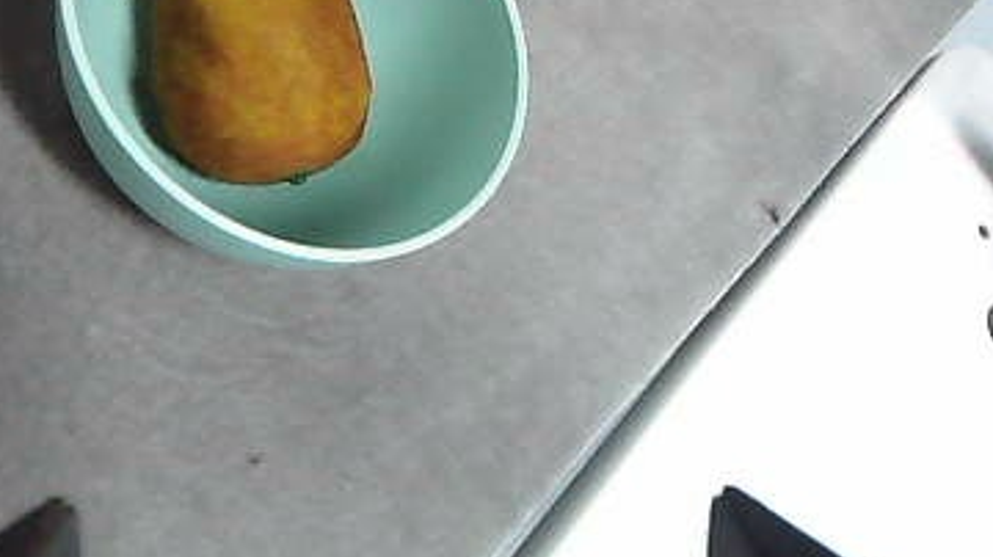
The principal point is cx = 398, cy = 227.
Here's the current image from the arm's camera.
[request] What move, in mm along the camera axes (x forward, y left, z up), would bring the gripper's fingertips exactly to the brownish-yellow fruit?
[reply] (176, 35, 67)
